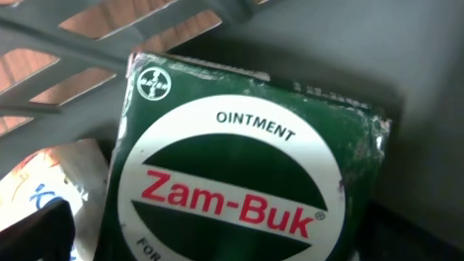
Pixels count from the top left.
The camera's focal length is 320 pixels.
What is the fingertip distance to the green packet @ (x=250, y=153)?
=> 3.2 centimetres
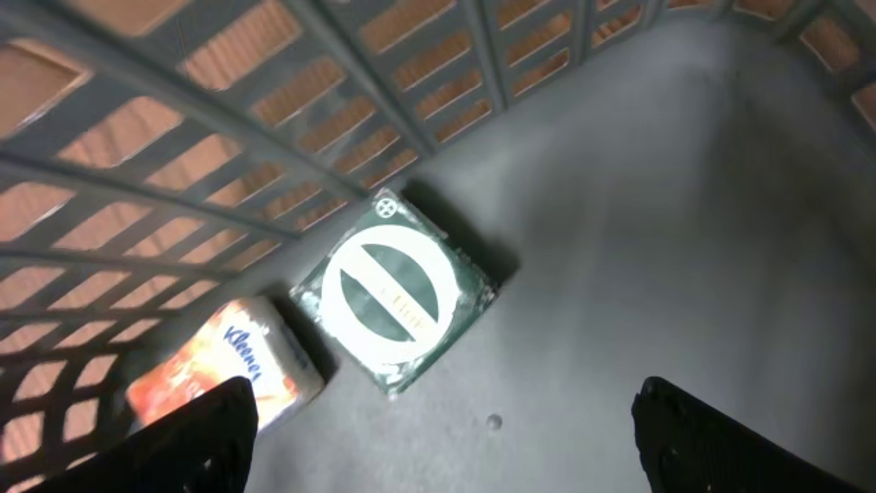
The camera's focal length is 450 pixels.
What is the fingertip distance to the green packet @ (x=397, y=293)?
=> 8.9 centimetres
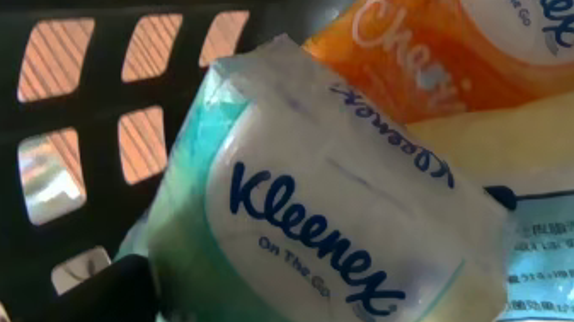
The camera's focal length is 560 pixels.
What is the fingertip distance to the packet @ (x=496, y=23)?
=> 5.6 centimetres
